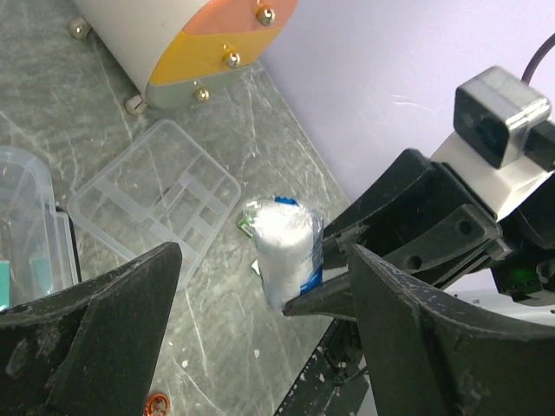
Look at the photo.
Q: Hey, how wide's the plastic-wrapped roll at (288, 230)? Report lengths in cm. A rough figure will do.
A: About 3 centimeters.
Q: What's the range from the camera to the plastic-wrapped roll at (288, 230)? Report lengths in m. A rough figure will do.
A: Somewhere near 0.16 meters.
